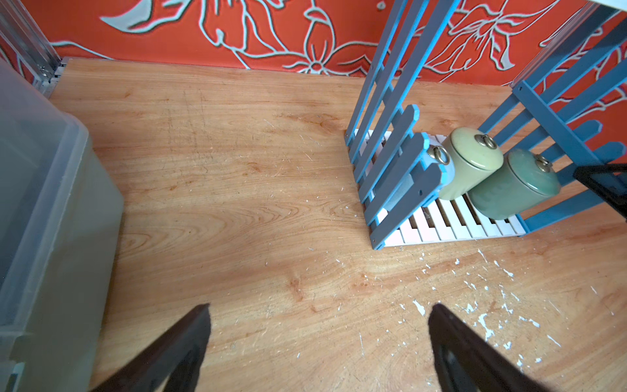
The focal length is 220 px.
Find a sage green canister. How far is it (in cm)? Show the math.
Pixel: (525, 183)
Opposite edges: (502, 165), (524, 210)
Size in the image = √((524 - 502)² + (210 - 165)²) = 50 px
Physical size ≈ 7.5 cm
Distance = focal length · physical size / size in the image = 220 · 7.5 / 50 = 33.0 cm
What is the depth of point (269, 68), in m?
0.500
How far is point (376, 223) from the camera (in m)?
0.314
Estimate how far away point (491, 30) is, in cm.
56.1
